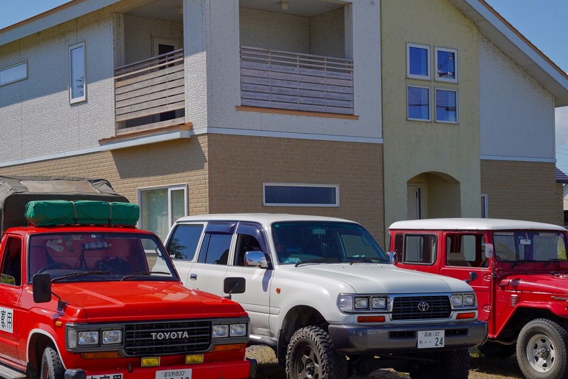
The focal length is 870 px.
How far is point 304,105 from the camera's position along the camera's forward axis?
17087 mm

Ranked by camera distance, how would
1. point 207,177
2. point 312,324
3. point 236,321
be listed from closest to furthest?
point 236,321 < point 312,324 < point 207,177

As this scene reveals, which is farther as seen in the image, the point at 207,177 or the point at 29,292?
the point at 207,177

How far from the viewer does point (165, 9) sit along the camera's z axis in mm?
18228

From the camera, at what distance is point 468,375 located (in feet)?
33.3

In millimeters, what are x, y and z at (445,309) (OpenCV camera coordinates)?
(1659, 1228, 8887)

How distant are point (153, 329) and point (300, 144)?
983 cm

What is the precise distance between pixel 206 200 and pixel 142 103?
275cm

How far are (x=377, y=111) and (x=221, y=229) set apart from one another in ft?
26.4

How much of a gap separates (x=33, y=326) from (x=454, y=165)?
1334 cm

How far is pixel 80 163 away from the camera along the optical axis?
19.0 metres

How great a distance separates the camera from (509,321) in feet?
35.4

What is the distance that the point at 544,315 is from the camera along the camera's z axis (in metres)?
10.6

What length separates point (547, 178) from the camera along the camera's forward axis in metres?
21.5

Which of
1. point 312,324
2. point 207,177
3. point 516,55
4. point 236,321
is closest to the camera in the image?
point 236,321

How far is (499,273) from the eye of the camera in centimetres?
1096

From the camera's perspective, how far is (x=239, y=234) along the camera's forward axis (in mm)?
10508

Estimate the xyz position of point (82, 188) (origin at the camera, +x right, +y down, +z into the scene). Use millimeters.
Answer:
(-2720, -16, 11818)

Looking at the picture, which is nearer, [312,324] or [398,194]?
[312,324]

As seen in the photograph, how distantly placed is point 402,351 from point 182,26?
1229 centimetres

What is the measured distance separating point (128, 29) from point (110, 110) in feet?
6.12

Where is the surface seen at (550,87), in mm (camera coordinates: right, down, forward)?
(6554, -2511, 21468)
